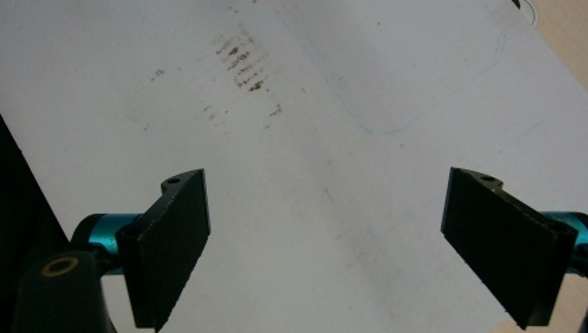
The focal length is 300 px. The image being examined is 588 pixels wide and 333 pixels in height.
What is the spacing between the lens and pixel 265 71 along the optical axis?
0.307 m

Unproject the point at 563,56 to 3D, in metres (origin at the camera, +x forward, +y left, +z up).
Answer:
(0.317, -0.286, 0.116)

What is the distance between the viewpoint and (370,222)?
0.937 feet

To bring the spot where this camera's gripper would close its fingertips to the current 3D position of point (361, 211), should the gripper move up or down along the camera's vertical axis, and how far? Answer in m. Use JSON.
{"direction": "down", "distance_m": 0.037}

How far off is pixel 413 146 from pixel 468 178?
0.213 m

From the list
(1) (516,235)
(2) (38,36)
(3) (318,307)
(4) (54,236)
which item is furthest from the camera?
(2) (38,36)

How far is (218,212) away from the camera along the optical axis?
0.292m

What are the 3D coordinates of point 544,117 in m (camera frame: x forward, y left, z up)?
(0.291, -0.244, 0.048)

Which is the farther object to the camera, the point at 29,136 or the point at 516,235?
the point at 29,136

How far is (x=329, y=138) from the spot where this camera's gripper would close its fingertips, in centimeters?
18.9

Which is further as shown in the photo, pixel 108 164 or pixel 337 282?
pixel 108 164

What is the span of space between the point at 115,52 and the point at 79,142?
0.333ft

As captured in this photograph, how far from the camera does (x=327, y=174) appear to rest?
11.51 inches

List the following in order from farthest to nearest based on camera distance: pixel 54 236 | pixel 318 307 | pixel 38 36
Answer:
pixel 38 36 → pixel 54 236 → pixel 318 307

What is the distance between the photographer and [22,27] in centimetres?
32.4

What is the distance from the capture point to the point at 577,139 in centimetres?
28.8

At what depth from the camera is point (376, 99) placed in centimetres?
29.9

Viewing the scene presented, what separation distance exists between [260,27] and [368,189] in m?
0.200

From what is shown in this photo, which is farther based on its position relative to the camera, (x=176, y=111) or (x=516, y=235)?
(x=176, y=111)

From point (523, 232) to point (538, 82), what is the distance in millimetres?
309

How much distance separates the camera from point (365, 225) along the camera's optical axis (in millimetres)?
285

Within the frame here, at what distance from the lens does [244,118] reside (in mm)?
302

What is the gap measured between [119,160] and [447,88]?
335mm

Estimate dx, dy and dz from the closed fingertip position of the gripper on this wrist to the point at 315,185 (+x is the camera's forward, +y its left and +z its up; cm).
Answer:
(17.9, -1.2, -1.2)

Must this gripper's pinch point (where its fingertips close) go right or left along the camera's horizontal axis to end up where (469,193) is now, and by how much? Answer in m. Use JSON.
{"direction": "right", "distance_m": 0.044}

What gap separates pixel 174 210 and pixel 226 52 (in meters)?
0.269

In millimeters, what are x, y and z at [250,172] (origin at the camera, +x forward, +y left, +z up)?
(295, 42, -6)
